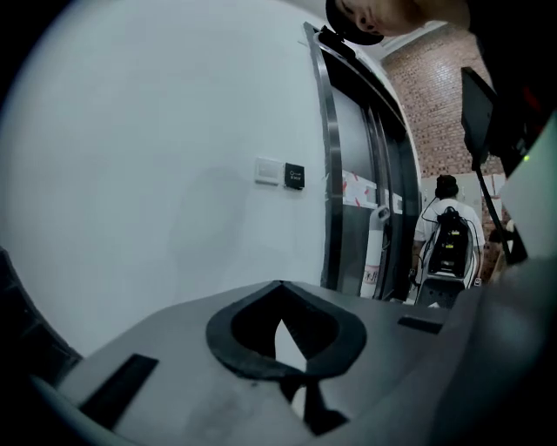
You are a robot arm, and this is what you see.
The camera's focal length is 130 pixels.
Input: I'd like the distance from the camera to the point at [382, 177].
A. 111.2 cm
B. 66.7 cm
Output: A.
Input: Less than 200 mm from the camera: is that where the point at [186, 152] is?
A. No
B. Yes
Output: A.
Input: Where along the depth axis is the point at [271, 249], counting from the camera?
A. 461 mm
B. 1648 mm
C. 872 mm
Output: A.
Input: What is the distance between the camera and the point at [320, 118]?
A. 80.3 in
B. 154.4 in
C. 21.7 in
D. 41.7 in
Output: C.
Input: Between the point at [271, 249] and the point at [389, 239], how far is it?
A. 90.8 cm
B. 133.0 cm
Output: B.
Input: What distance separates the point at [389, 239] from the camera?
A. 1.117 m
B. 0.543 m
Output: A.
